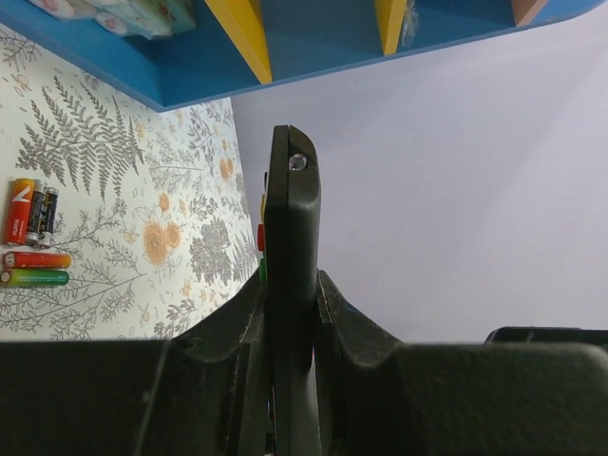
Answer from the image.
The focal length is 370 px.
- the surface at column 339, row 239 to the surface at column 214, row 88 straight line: 444 millimetres
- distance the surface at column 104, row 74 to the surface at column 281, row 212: 329 millimetres
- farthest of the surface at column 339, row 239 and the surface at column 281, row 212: the surface at column 339, row 239
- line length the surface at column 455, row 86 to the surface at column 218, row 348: 796 millimetres
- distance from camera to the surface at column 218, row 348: 72 millimetres
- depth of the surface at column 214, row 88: 417 millimetres
